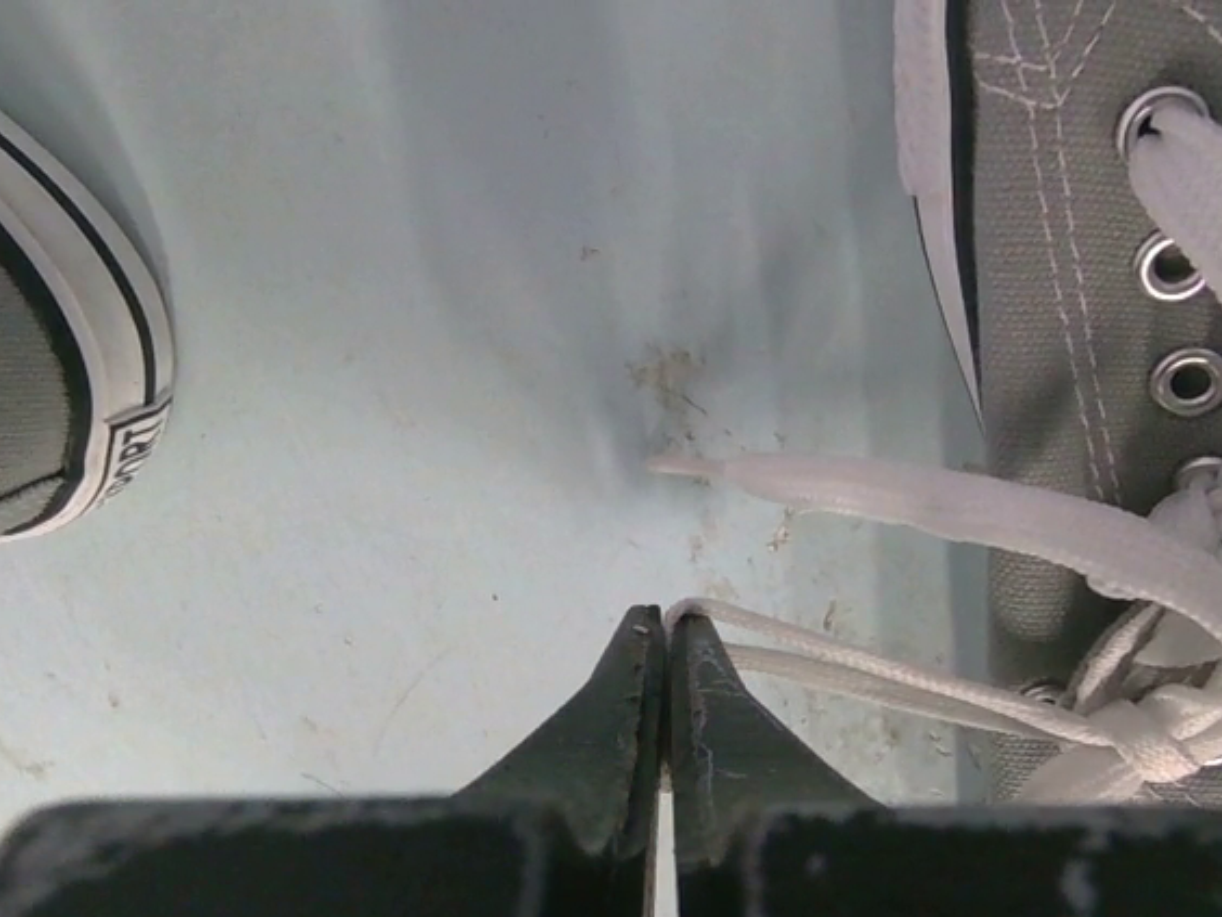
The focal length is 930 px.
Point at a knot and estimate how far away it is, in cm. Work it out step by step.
Pixel: (1151, 748)
Opposite edges: (1108, 708), (1180, 780)
Size in pixels = √((1180 − 1108)² + (780 − 708)²) = 102 px
Physical size ≈ 1.3 cm
Depth = focal length × physical size / size in pixels = 930 × 1.3 / 102 = 11.9 cm
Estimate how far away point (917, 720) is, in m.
0.176
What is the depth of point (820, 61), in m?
0.141
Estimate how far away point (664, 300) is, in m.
0.156
